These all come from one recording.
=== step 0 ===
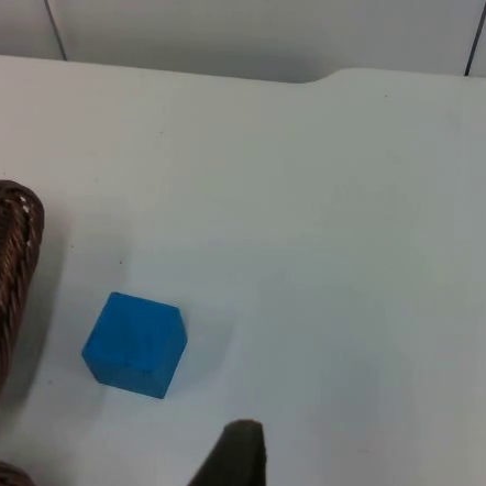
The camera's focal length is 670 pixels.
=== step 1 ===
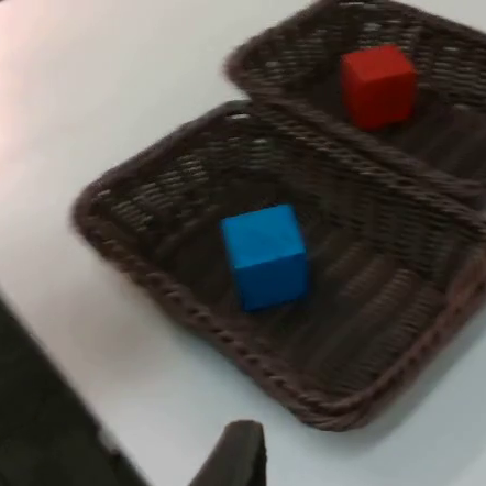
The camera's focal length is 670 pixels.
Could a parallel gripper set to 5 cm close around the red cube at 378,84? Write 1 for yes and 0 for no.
0
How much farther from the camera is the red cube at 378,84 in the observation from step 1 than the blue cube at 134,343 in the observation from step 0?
13.7 cm
